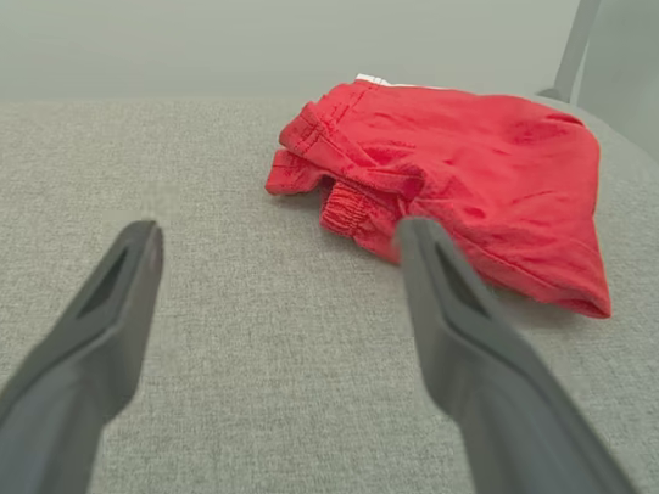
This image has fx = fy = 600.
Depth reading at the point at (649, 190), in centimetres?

36.2 cm.

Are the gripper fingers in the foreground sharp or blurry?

Blurry, out of focus

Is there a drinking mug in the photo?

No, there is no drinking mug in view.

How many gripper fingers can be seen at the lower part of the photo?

There are two gripper fingers.

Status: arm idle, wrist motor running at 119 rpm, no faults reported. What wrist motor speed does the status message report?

The wrist motor speed is reported as 119 rpm.

